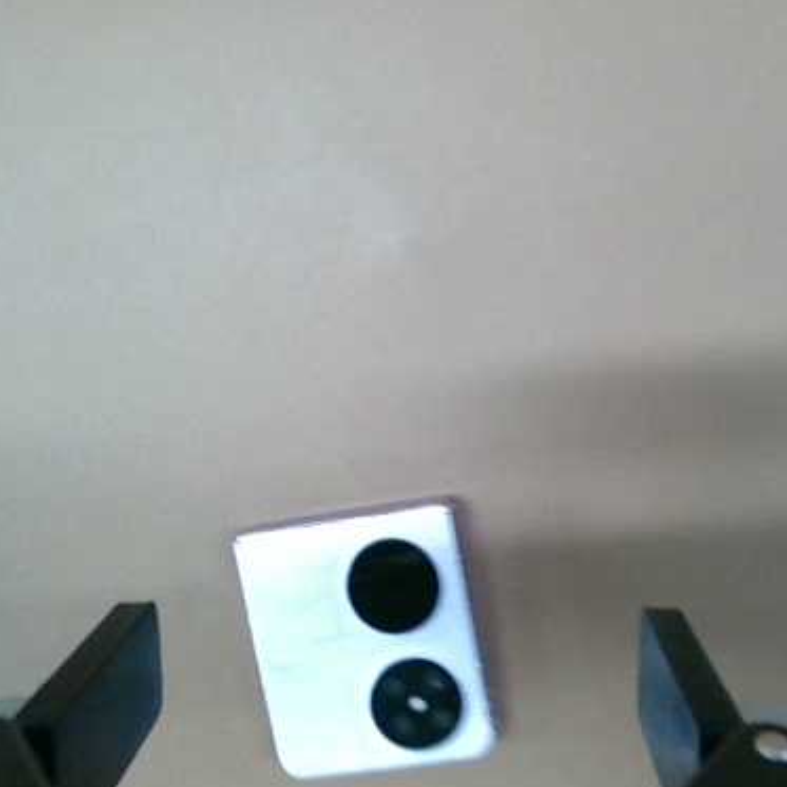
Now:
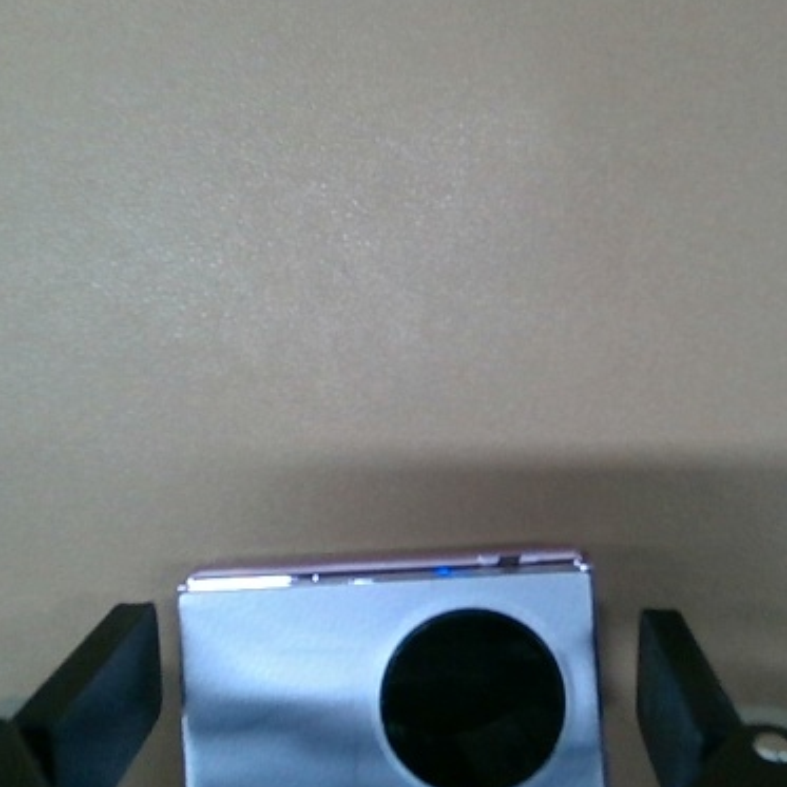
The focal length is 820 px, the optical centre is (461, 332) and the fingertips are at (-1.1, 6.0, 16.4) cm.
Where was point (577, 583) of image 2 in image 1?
[438, 513]
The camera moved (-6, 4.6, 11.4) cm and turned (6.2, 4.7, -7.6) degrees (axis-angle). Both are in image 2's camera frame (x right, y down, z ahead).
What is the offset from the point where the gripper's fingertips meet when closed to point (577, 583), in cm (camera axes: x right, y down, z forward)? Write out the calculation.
Same point in image 1: (438, 513)
Lens distortion: small
Without the rotation = (438, 513) rotated by (-6.2, -4.7, 7.6) degrees = (338, 601)
Shift in x = 338 − 577 = -239 px
Pixels from centre = 338 − 461 = -123 px
Depth = (focal length × move right − pixels from centre × move ahead) / shift = (820 × (-6) − (-123) × 11.4) / (-239) = (-4920 − (-1402.2)) / (-239) = -3517.8 / (-239) = 14.7 cm
Right of the camera = (x − centre x) × depth / focal length = (577 − 461) × 14.7 / 820 = 2.1 cm
Down from the camera = (y − centre y) × depth / focal length = (583 − 332) × 14.7 / 820 = 4.5 cm
From the fingertips = (right, down, depth) − fingertips = (2.1, 4.5, 14.7) − (-1.1, 6.0, 16.4) = (3.2, -1.5, -1.7) cm
Between the fingers? maybe
